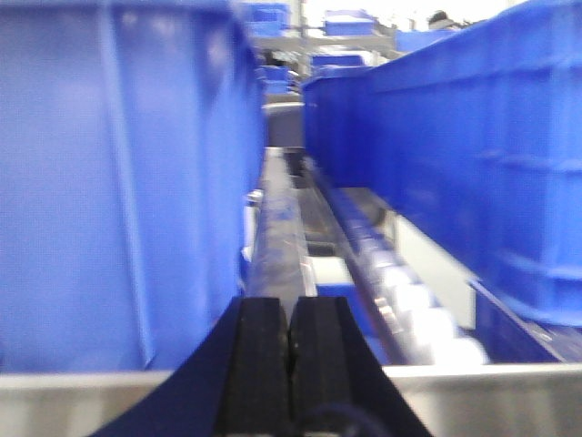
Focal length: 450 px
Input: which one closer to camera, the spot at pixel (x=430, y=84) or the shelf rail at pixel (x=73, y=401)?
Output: The nearer to the camera, of the spot at pixel (x=430, y=84) and the shelf rail at pixel (x=73, y=401), is the shelf rail at pixel (x=73, y=401).
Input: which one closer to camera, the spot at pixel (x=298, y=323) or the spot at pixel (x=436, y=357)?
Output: The nearer to the camera, of the spot at pixel (x=298, y=323) and the spot at pixel (x=436, y=357), is the spot at pixel (x=298, y=323).
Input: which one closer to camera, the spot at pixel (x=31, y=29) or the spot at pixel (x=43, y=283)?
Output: The nearer to the camera, of the spot at pixel (x=31, y=29) and the spot at pixel (x=43, y=283), is the spot at pixel (x=31, y=29).
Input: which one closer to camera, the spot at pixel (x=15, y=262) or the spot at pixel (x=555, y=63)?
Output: The nearer to the camera, of the spot at pixel (x=15, y=262) and the spot at pixel (x=555, y=63), is the spot at pixel (x=15, y=262).
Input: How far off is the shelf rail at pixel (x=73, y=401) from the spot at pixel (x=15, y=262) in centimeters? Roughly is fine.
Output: Between the spot at pixel (x=15, y=262) and the shelf rail at pixel (x=73, y=401), the distance is 6 cm.
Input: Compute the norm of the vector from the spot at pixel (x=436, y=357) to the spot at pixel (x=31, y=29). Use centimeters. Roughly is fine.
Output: The distance separating the spot at pixel (x=436, y=357) and the spot at pixel (x=31, y=29) is roughly 22 cm.
